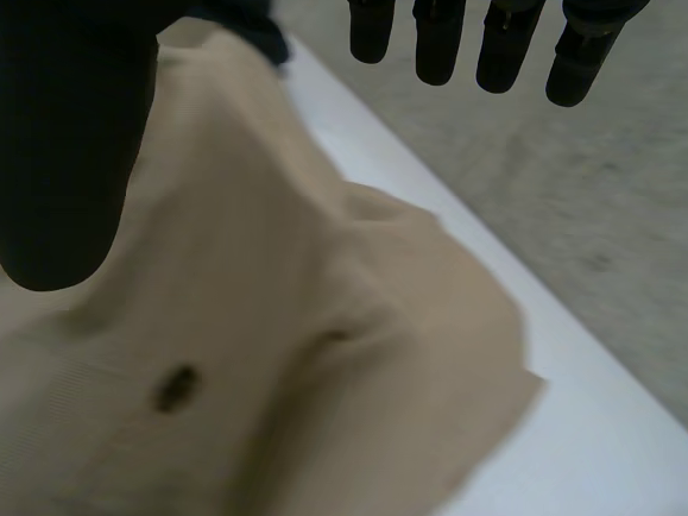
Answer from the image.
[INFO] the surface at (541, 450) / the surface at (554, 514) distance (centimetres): 4.9
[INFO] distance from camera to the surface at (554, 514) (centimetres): 27.6
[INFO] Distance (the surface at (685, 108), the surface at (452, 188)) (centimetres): 30.1
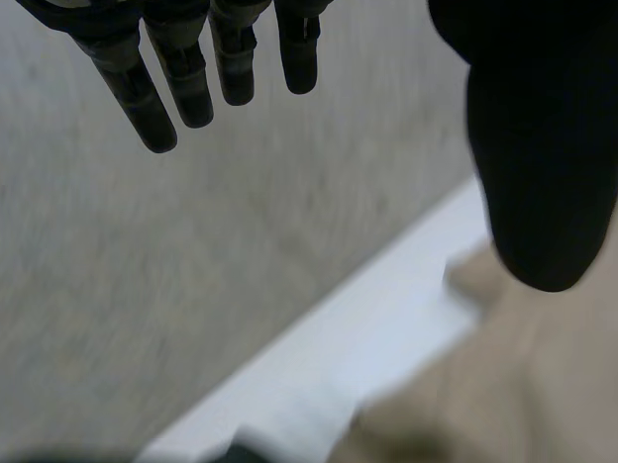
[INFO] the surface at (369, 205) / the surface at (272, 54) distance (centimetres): 29.4
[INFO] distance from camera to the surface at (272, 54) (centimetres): 62.1
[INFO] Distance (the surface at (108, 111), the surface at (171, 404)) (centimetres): 41.4
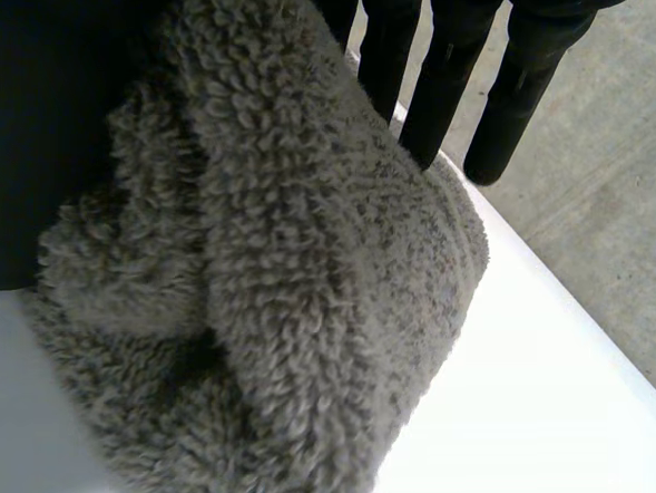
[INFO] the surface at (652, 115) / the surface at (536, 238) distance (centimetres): 19.8
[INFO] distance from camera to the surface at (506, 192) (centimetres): 63.5
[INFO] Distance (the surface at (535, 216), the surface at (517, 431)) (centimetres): 48.1
